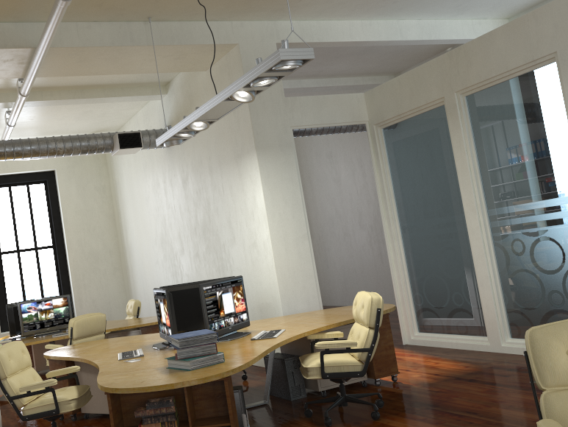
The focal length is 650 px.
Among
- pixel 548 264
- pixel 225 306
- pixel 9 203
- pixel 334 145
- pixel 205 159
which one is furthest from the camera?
pixel 9 203

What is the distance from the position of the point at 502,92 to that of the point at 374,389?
338cm

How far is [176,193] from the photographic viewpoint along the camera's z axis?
10.7m

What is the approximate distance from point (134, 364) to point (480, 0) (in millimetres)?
7115

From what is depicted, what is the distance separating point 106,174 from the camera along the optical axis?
14.2 metres

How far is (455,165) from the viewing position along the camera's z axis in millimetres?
7934

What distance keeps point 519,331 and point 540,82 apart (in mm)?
2634

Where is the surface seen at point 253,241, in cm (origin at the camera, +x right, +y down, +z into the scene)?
(-41, 36, 856)

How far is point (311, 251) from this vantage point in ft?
27.7

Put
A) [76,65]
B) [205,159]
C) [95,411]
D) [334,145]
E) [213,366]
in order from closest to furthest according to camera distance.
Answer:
1. [213,366]
2. [95,411]
3. [76,65]
4. [205,159]
5. [334,145]

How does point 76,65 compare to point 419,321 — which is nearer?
point 76,65

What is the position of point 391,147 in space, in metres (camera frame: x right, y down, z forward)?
(1.38, -0.87, 8.93)

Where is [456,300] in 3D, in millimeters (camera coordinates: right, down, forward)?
(2034, 1046, 8251)

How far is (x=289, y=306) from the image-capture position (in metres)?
8.17

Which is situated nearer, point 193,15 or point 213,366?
point 213,366

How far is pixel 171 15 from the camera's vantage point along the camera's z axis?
25.3 feet

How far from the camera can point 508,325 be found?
763 cm

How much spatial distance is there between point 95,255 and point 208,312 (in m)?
8.70

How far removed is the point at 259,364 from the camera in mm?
8698

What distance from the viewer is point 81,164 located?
549 inches

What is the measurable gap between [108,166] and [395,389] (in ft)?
31.2

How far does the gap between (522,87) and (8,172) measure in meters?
10.2

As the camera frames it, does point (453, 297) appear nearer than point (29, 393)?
No
